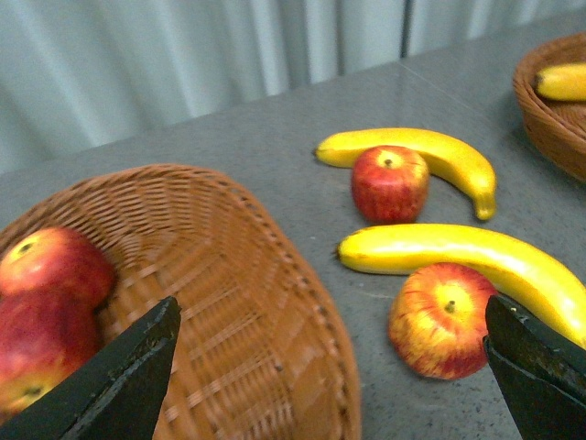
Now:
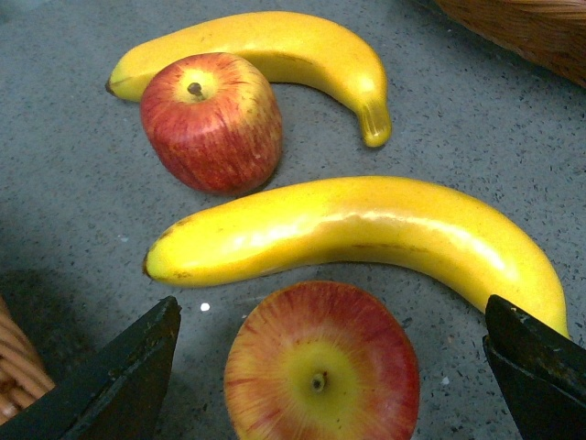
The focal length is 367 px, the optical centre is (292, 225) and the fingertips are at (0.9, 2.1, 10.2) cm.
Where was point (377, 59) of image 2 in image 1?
[492, 169]
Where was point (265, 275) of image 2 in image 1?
[402, 274]
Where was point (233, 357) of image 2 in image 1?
[409, 283]
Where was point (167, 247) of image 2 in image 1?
[356, 239]
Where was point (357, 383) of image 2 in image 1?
[472, 307]
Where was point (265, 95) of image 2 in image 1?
[427, 173]
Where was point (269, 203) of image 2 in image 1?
[421, 229]
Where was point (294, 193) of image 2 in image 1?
[436, 227]
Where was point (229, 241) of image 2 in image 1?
[394, 244]
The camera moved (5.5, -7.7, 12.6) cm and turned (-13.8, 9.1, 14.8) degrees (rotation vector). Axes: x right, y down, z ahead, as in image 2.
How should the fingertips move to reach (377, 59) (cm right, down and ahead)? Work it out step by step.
Same point in image 1: (492, 169)
Lens distortion: small, but the point shifts too little to triangulate reliably
Depth ≈ 21.5 cm
Right of the camera = (x - centre x) × depth / focal length = (377 - 292) × 21.5 / 367 = 5.0 cm
Down from the camera = (y - centre y) × depth / focal length = (59 - 225) × 21.5 / 367 = -9.7 cm
From the fingertips = (right, down, depth) - fingertips = (5.0, -9.7, 21.5) - (0.9, 2.1, 10.2) = (4.1, -11.8, 11.3) cm
Would the fingertips close on that exact spot? no
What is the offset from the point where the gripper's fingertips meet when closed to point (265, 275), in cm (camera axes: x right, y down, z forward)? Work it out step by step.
Same point in image 1: (402, 274)
Lens distortion: small
Corrected for the turn = (402, 274) rotated by (13.8, -9.1, -14.8) degrees = (339, 164)
Shift in y = 164 - 275 = -111 px
Pixels from centre = 164 - 225 = -61 px
Depth = (focal length × move down - pixels from centre × move ahead) / shift = (367 × (-7.7) - (-61) × 12.6) / (-111) = (-2825.9 - (-768.6)) / (-111) = -2057.3 / (-111) = 18.5 cm
Right of the camera = (x - centre x) × depth / focal length = (265 - 292) × 18.5 / 367 = -1.4 cm
Down from the camera = (y - centre y) × depth / focal length = (275 - 225) × 18.5 / 367 = 2.5 cm
From the fingertips = (right, down, depth) - fingertips = (-1.4, 2.5, 18.5) - (0.9, 2.1, 10.2) = (-2.3, 0.4, 8.3) cm
Would the fingertips close on that exact spot? no
